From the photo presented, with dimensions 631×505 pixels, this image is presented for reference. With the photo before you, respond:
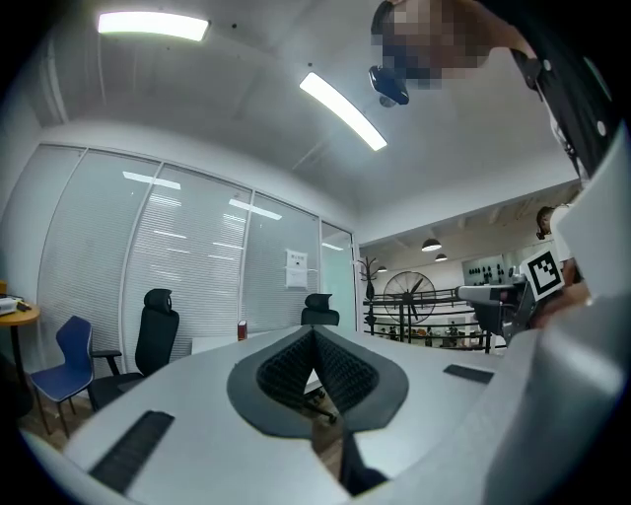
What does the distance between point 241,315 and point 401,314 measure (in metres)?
2.316

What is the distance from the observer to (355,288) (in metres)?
2.628

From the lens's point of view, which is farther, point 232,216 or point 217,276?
point 232,216

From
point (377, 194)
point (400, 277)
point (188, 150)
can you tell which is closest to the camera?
point (188, 150)

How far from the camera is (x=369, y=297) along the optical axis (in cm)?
219.2

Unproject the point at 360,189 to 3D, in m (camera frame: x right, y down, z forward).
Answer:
(1.100, -1.420, 3.156)

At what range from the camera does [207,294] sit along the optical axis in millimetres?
1162

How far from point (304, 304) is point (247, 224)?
1.173m

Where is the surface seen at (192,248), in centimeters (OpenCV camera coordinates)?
(-109.5, -3.6, 115.0)

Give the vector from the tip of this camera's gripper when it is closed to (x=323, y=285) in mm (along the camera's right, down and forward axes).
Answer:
(162, 435, 2007)

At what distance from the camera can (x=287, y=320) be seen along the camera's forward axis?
1.626m

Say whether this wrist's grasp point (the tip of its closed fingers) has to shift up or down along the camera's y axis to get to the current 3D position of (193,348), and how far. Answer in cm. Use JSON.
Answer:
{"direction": "down", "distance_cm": 63.0}

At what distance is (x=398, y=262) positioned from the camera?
4.526 m

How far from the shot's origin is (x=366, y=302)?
255.9 cm

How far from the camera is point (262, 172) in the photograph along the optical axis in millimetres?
1774

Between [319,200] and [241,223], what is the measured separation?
4.506 feet

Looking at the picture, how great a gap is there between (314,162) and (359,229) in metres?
1.559

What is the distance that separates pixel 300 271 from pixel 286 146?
79.25 inches

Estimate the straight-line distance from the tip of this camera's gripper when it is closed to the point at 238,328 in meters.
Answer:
0.937

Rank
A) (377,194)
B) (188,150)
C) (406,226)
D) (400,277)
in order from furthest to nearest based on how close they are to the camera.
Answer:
(377,194) > (406,226) > (400,277) > (188,150)

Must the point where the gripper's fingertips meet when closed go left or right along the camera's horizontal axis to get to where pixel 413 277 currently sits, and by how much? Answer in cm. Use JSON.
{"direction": "right", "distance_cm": 144.6}

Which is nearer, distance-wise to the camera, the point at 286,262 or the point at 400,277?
the point at 286,262

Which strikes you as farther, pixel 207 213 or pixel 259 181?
pixel 259 181

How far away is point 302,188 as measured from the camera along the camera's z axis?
2178 millimetres

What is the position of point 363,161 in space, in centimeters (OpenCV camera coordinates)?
(98.7, -175.4, 252.5)

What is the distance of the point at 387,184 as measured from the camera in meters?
2.665

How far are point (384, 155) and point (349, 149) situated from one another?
69.4 centimetres
